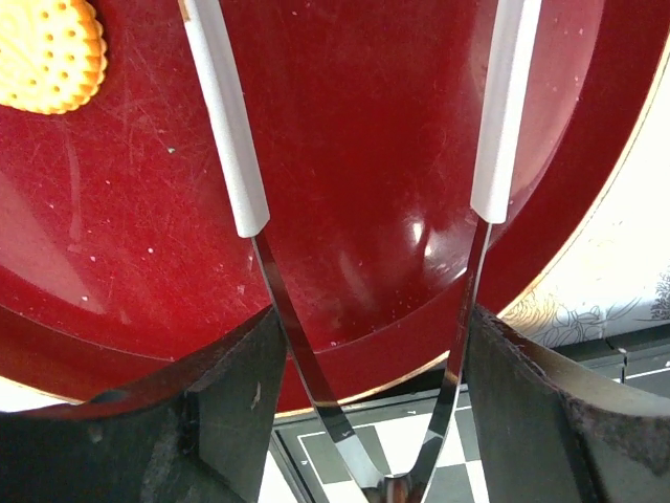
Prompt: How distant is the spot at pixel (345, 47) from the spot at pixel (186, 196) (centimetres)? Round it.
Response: 8 centimetres.

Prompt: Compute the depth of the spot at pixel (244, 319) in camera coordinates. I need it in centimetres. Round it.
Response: 20 centimetres.

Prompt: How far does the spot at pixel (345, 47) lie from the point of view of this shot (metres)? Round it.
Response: 0.14 metres.

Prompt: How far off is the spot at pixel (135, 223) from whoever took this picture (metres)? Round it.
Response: 0.18 metres.

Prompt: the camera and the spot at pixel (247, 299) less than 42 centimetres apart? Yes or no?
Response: Yes.

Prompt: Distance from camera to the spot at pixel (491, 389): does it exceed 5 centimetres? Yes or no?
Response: Yes.

